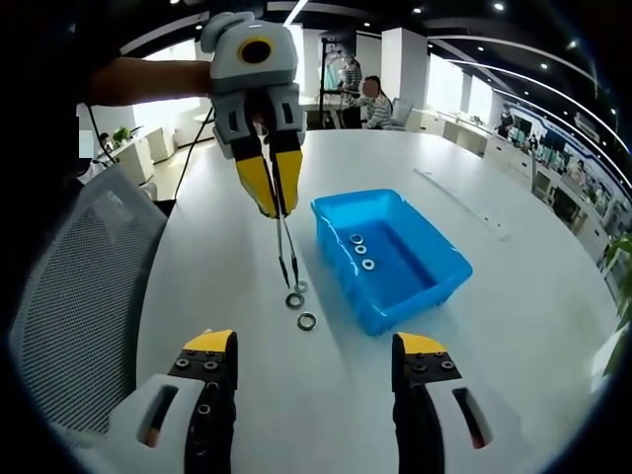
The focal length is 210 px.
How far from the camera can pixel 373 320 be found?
0.152 m

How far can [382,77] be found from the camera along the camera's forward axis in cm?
318.0

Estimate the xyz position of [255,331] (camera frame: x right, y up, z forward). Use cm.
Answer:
(-5.9, -8.5, 17.9)

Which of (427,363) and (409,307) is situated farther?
(409,307)

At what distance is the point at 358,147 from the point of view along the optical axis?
592 millimetres

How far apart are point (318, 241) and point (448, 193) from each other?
0.335 m

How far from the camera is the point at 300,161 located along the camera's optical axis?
0.482 feet

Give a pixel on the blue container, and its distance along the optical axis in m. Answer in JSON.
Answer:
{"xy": [394, 258], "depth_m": 0.247}

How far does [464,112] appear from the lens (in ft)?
11.331

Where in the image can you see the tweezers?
(283, 265)

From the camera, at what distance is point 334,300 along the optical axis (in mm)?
207

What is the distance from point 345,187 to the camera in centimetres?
38.8

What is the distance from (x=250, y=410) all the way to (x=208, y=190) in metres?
0.408

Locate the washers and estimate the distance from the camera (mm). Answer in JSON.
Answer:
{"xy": [294, 299], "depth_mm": 207}

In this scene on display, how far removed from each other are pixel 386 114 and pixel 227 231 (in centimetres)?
220.6

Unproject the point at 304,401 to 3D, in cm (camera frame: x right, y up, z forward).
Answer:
(-1.0, -12.8, 13.1)

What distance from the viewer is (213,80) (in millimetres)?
121

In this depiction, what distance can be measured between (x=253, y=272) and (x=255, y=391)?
13.5 centimetres

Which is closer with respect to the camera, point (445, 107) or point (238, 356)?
point (238, 356)
